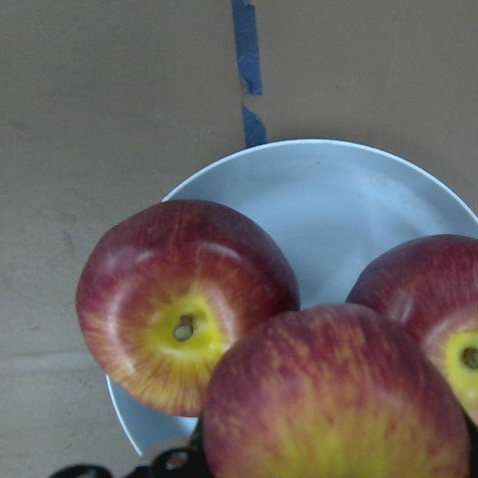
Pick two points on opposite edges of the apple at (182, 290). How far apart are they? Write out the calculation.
Actual size ≈ 7.0 cm
Edges: (106, 372), (250, 219)
Size in pixels = √((250 − 106)² + (372 − 219)²) = 210 px
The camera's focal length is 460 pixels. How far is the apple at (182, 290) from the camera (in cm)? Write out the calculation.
Distance from the camera = focal length × actual size ÷ size in pixels = 460 × 7.0 ÷ 210 = 15.3 cm
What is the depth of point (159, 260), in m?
0.150
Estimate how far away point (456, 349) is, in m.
0.153
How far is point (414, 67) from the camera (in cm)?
21.2
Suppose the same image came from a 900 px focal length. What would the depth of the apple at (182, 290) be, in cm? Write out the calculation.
Distance from the camera = focal length × actual size ÷ size in pixels = 900 × 7.0 ÷ 210 = 30.0 cm
